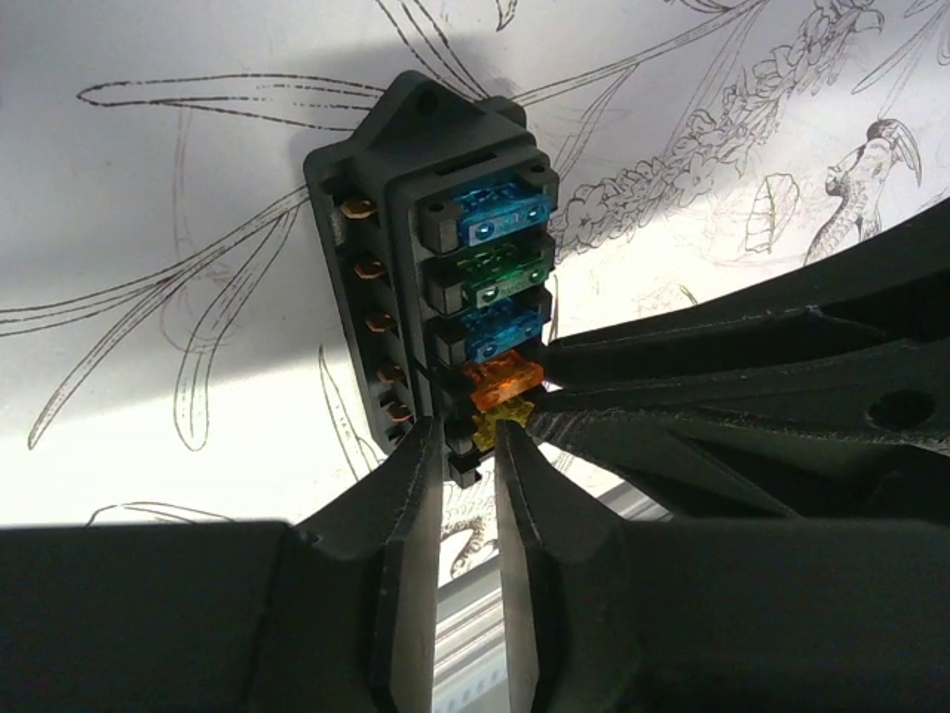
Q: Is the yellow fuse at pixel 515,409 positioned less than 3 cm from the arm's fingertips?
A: yes
